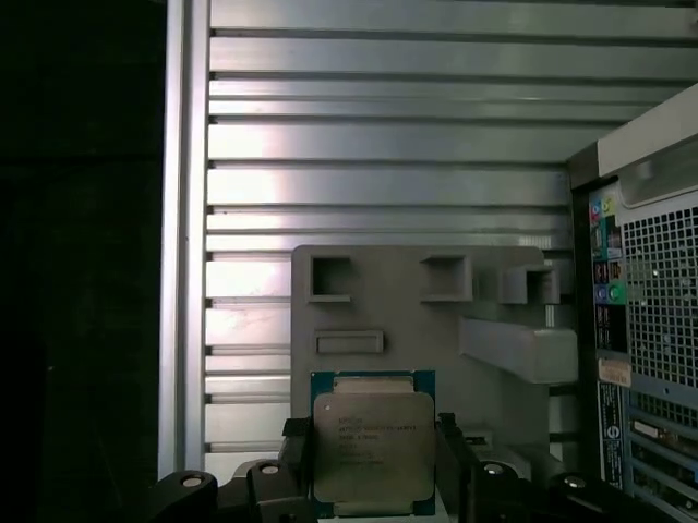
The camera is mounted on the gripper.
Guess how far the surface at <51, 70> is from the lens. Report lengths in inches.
approx. 46.8 in
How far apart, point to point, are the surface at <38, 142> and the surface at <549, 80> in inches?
approx. 51.5 in
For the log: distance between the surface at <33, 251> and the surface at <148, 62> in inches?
approx. 24.0 in
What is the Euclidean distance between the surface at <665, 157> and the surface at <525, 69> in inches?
approx. 6.3 in
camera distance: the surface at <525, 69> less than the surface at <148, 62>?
yes
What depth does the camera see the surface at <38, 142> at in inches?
approx. 46.3 in
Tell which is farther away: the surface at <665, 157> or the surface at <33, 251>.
the surface at <33, 251>
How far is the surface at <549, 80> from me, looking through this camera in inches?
approx. 15.5 in
